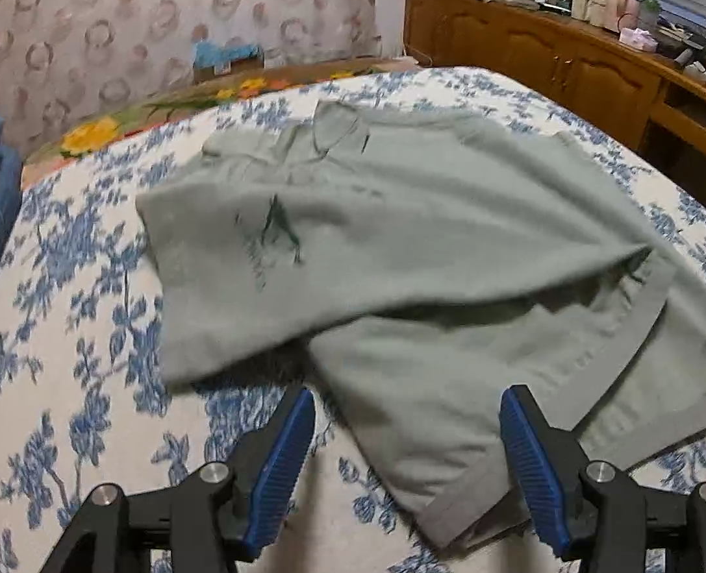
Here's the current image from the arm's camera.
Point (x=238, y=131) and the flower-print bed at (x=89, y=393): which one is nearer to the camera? the flower-print bed at (x=89, y=393)
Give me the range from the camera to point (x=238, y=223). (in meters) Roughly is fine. 0.18 m
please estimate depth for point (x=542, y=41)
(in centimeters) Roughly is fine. 116 cm
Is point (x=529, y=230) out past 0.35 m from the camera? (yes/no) no
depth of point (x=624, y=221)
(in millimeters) 197 mm
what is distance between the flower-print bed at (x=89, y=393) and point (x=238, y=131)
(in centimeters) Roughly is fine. 21 cm
